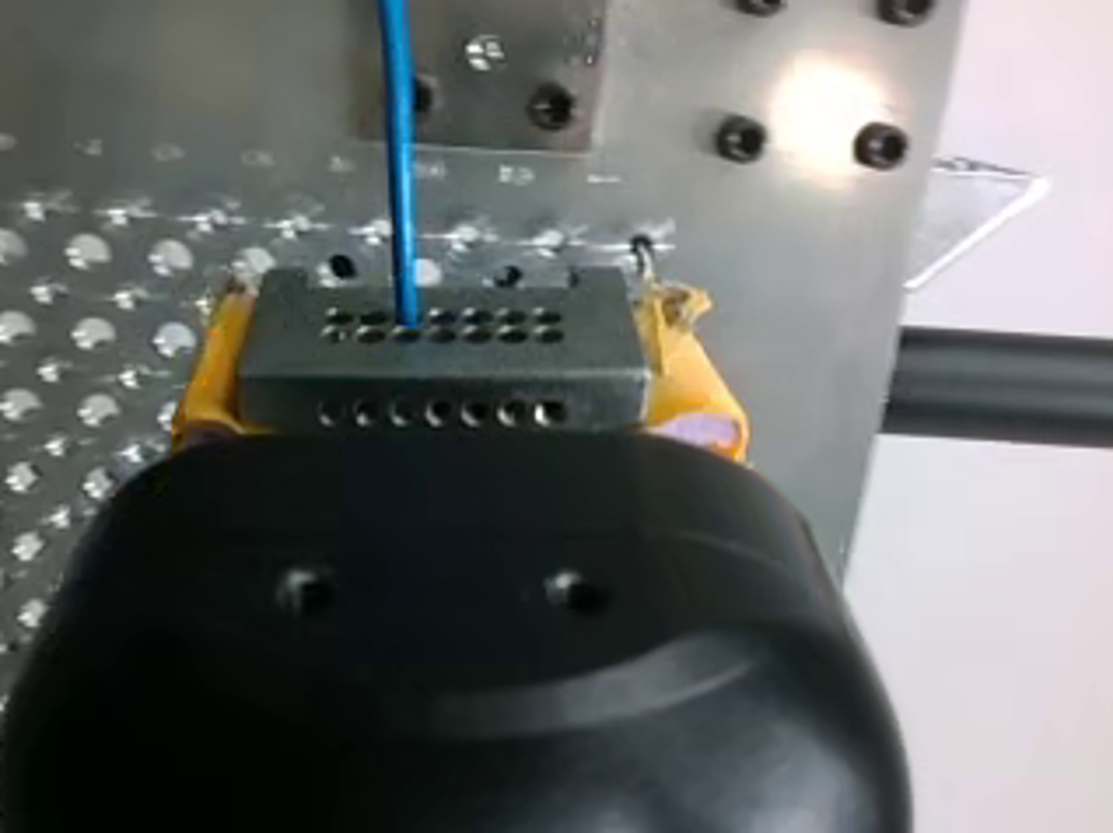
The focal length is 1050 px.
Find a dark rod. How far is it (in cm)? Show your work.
Position in the image: (1006, 386)
Edge pixels: (1017, 438), (1024, 337)
Size in the image = sqrt((1024 - 1017)^2 + (438 - 337)^2) = 101 px
True size ≈ 2.7 cm
Depth = focal length * true size / size in the image = 1050 * 2.7 / 101 = 28.1 cm
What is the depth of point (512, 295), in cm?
12.3
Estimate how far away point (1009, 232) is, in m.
0.27
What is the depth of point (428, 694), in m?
0.06
